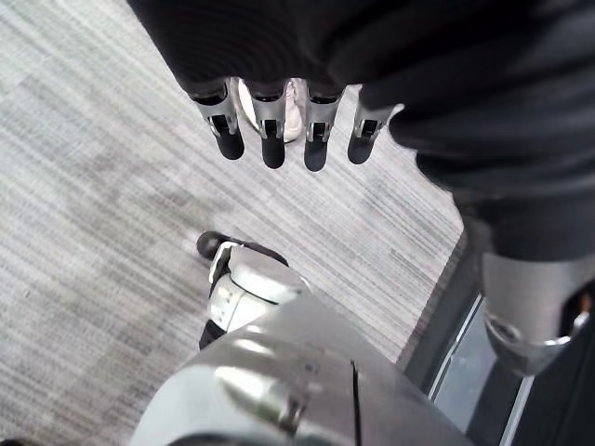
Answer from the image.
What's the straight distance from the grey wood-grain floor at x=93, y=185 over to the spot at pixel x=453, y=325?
72 cm.

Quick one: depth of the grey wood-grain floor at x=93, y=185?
50 cm.

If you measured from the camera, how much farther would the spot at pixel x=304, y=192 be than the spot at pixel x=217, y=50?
54 cm.

